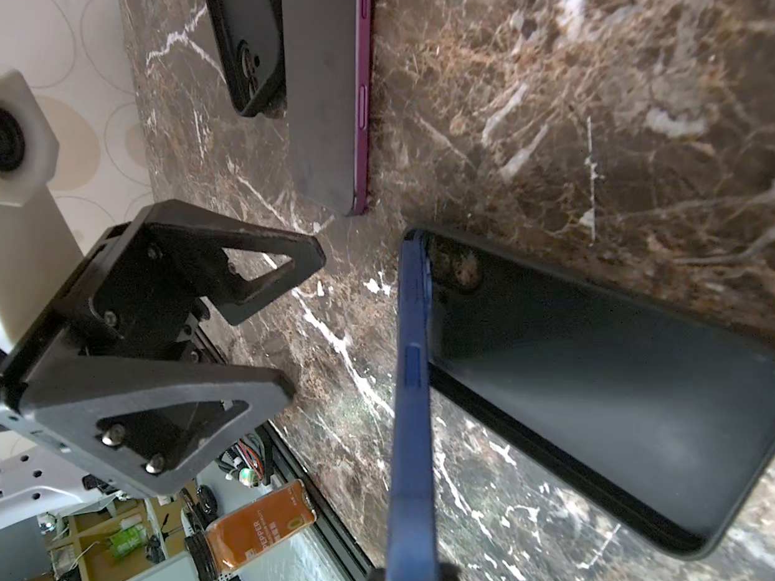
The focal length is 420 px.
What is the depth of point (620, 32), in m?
0.12
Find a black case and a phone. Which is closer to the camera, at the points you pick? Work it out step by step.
Black case: pixel (253, 48), depth ≈ 26.9 cm
Phone: pixel (648, 401), depth ≈ 13.7 cm
Depths: 13.7 < 26.9
Answer: phone
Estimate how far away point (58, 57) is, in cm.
49.9
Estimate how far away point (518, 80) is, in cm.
14.4
